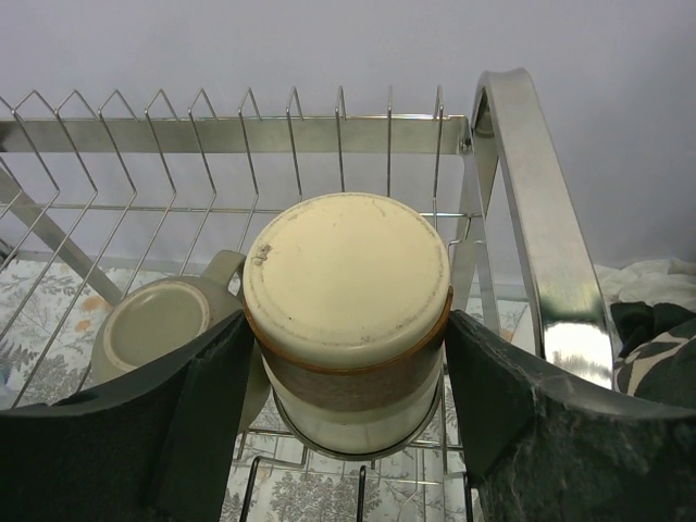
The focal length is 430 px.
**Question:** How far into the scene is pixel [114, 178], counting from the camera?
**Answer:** Close to 56.4 centimeters.

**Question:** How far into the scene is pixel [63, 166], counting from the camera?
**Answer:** Close to 55.6 centimeters.

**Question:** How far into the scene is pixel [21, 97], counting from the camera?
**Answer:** Close to 47.2 centimeters.

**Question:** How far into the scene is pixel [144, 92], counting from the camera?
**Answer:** Close to 44.8 centimeters.

